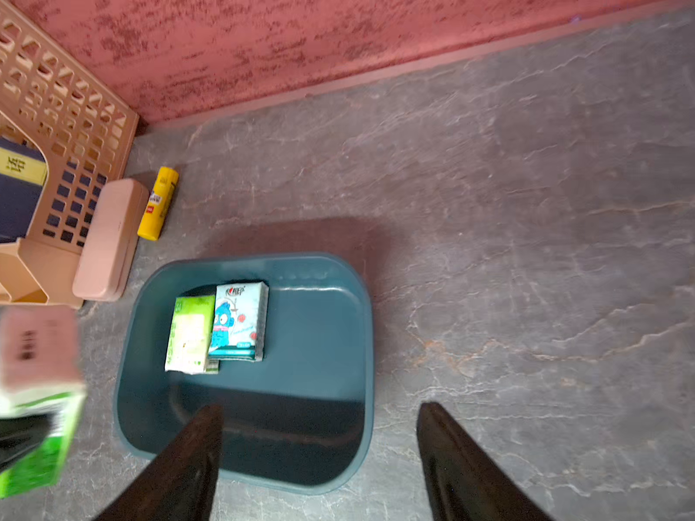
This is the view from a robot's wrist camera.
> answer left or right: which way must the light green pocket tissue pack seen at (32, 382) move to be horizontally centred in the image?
right
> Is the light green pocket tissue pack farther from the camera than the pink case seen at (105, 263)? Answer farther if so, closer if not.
closer
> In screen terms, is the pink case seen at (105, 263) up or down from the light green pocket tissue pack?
up
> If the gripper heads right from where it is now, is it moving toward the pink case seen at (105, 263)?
Nope
